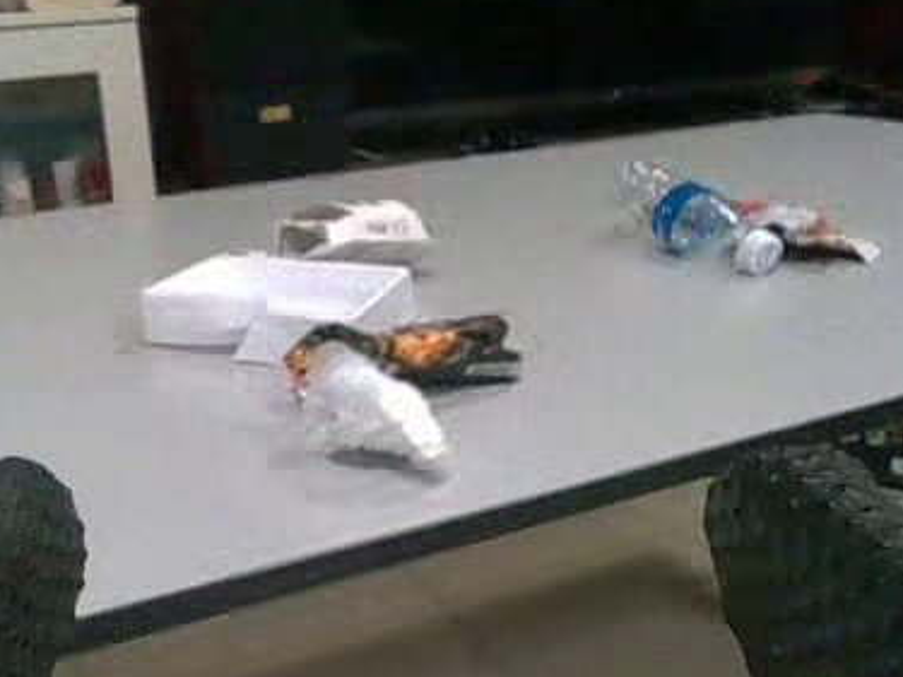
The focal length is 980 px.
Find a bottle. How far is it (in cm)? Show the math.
Pixel: (687, 215)
Edge pixels: (684, 253), (712, 189)
Span in pixels = √((712 − 684)² + (253 − 189)²) = 70 px
Physical span ≈ 5.0 cm
Depth = focal length × physical span ÷ span in pixels = 980 × 5.0 ÷ 70 = 70.0 cm
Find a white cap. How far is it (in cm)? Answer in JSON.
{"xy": [757, 251], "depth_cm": 68.7}
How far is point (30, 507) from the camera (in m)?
0.088
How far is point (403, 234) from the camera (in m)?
0.696
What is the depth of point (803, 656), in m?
0.084
